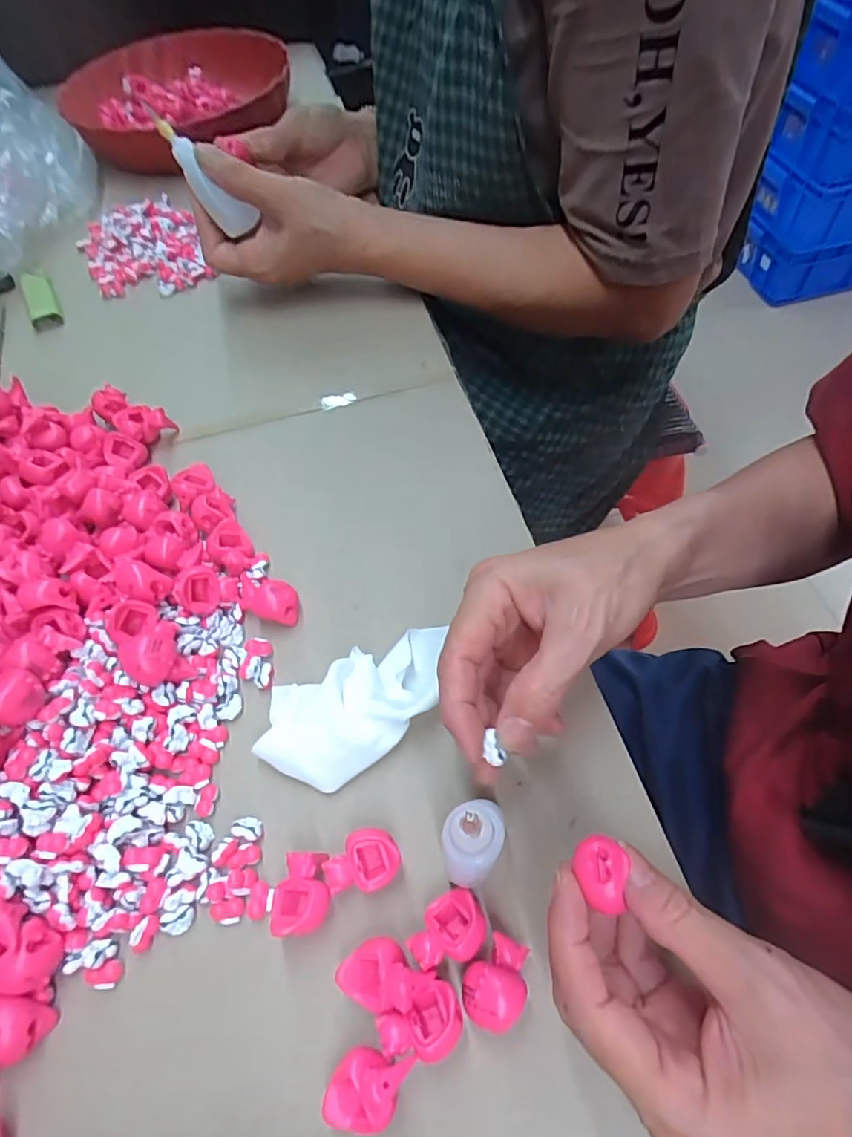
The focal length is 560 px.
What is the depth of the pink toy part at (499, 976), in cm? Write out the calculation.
Edges: (496, 931), (496, 1034)
Actual size ≈ 4.1 cm
Size in the image = 1034 - 931 = 103 px
Depth = focal length * actual size / size in the image = 560 * 4.1 / 103 = 22.3 cm
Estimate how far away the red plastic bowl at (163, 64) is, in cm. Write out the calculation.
Edges: (85, 142), (280, 40)
Actual size ≈ 24.2 cm
Size in the image = sqrt((280 - 85)^2 + (142 - 40)^2) = 220 px
Depth = focal length * actual size / size in the image = 560 * 24.2 / 220 = 61.6 cm
